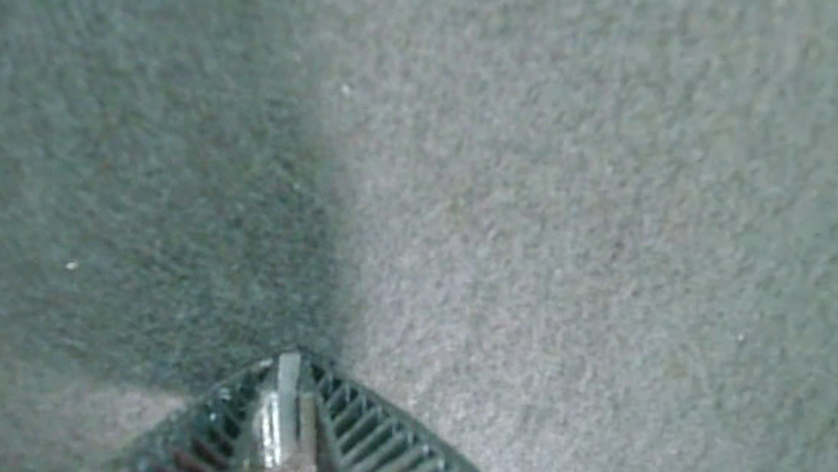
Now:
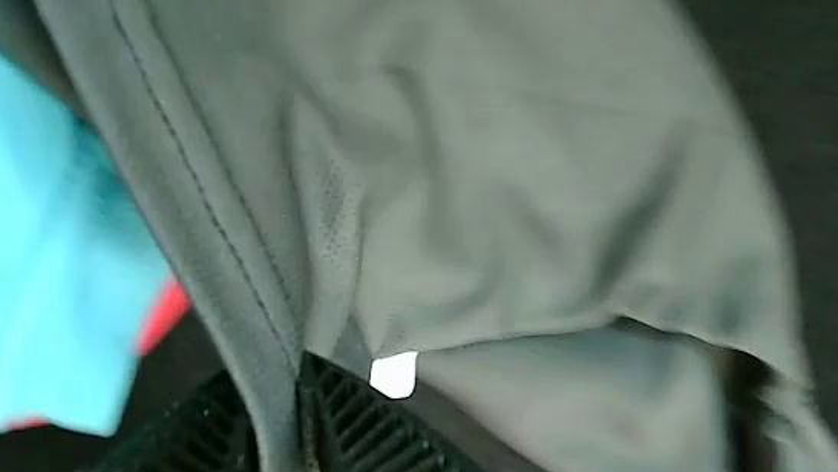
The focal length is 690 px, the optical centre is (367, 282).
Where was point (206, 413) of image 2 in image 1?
on the gripper
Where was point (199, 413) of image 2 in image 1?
on the gripper
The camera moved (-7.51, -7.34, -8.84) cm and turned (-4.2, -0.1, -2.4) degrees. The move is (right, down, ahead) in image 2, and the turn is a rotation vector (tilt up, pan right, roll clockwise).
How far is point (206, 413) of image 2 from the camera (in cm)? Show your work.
In image 1: it moves with the camera, so can't triangulate
Depth ≈ 10.3 cm
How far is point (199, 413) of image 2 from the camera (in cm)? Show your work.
In image 1: it moves with the camera, so can't triangulate
Depth ≈ 10.3 cm
